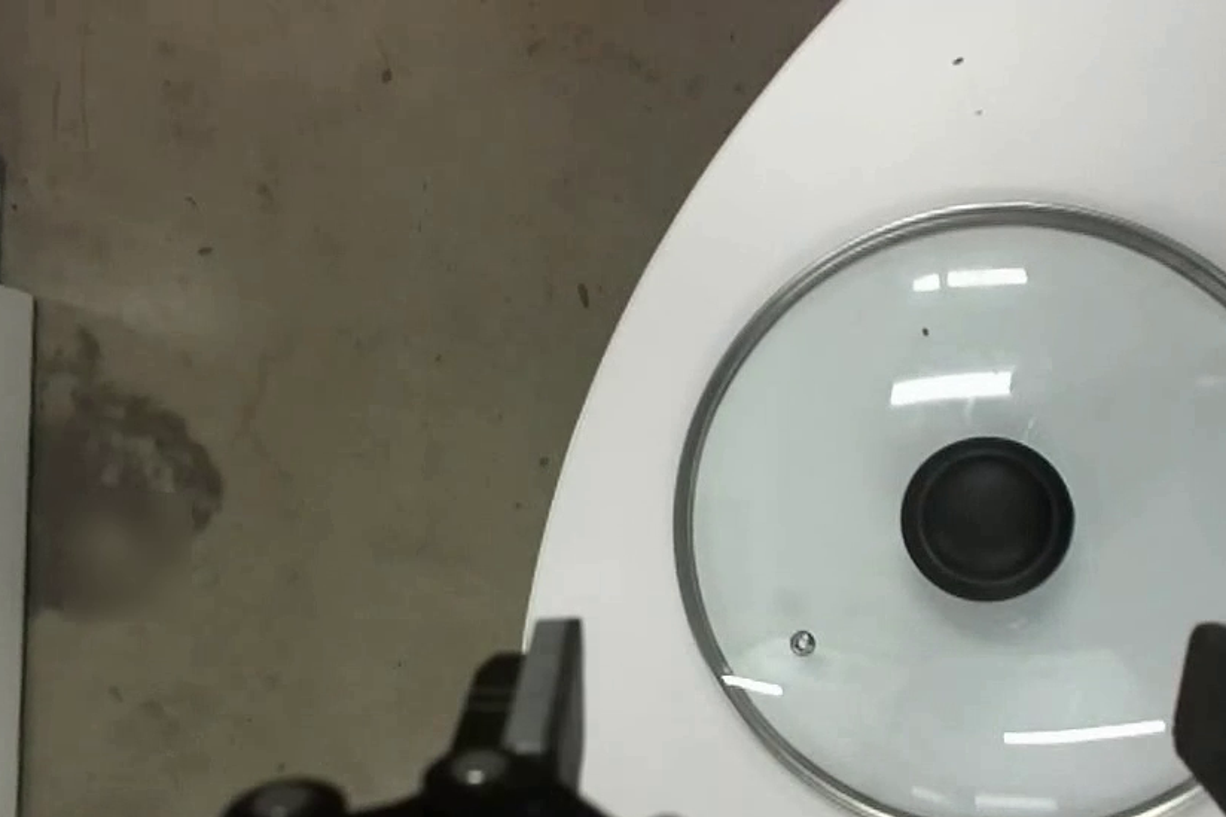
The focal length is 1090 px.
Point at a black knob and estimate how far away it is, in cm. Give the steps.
Location: (985, 521)
Endpoints: (900, 520), (1073, 520)
Apparent size = 1073 - 900 = 173 px
Actual size ≈ 5.9 cm
Depth = focal length × actual size / apparent size = 1090 × 5.9 / 173 = 37.2 cm
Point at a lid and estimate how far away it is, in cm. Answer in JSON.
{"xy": [1101, 549], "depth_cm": 41.9}
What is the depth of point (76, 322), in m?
1.520
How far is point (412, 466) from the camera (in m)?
1.367
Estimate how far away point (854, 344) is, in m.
0.449
